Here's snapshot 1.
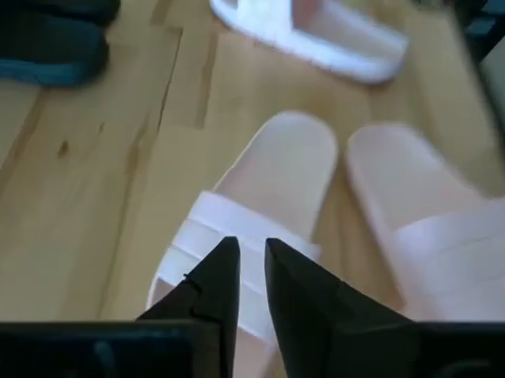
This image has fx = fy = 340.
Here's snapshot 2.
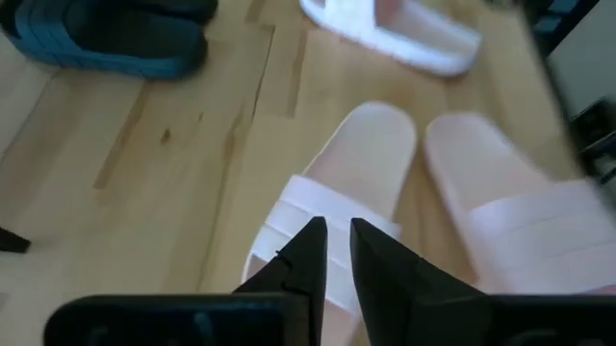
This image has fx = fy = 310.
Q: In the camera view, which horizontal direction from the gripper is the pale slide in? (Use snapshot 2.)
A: Right.
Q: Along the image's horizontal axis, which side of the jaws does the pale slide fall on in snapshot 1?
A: Right.
